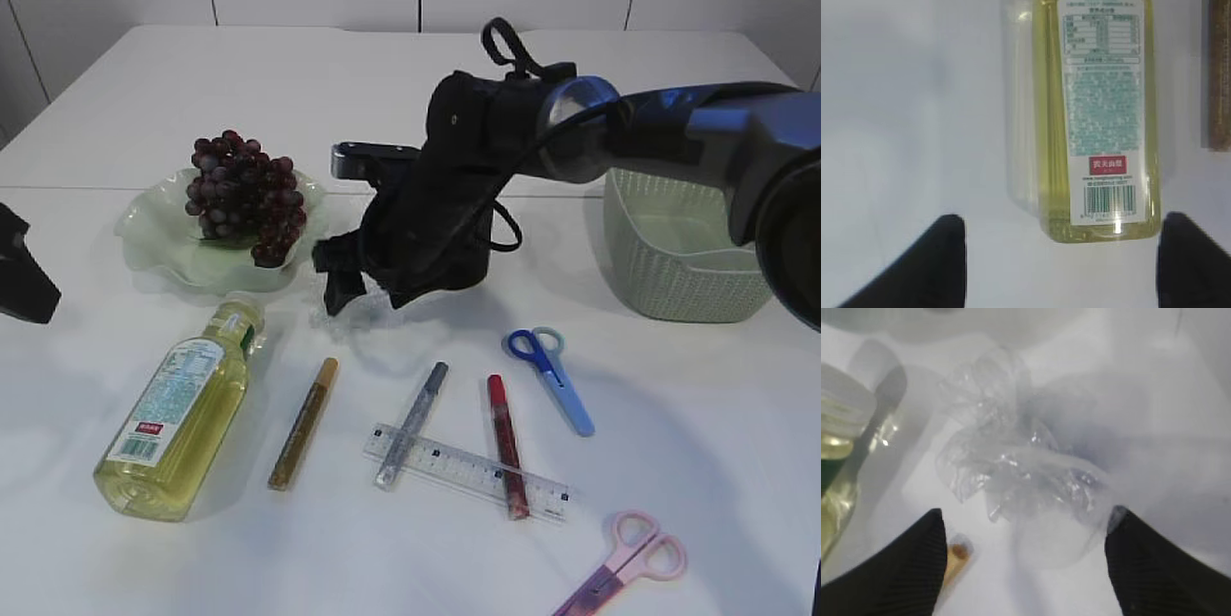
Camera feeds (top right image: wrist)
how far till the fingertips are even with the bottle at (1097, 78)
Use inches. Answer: Roughly 5.3 inches.
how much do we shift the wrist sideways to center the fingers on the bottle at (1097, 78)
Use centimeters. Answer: Right: 1.7 centimeters.
